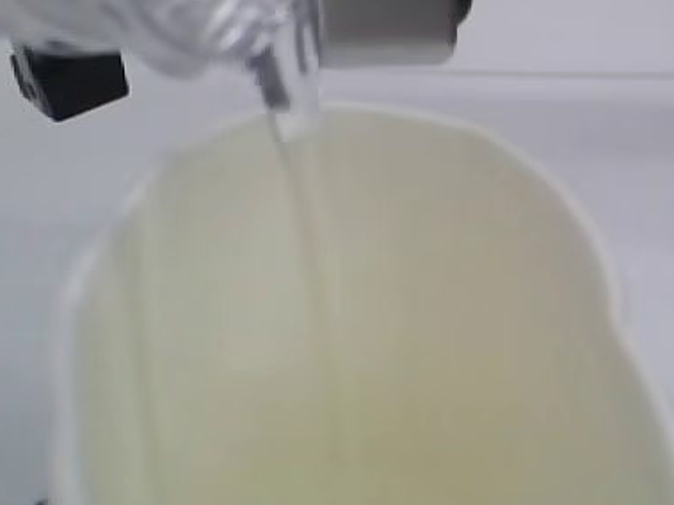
Please identify which of pixel 646,136 and pixel 587,25 is nearest the camera.
Pixel 646,136

From where this photo was taken, how far away is pixel 59,360 (inches)?
10.9 inches

distance camera pixel 536,116
In inches, please.
15.2 inches

Depth estimate for pixel 569,32, please. In inches, please.
17.7 inches

distance pixel 569,32 and pixel 59,360
In inches, please.
12.1 inches

From the camera, how far is pixel 616,105 (inches)?
15.5 inches

Let me know the depth of pixel 603,226. In inches, please.
12.7 inches

how far away is pixel 587,25 from pixel 536,116
In inches, please.
3.9 inches

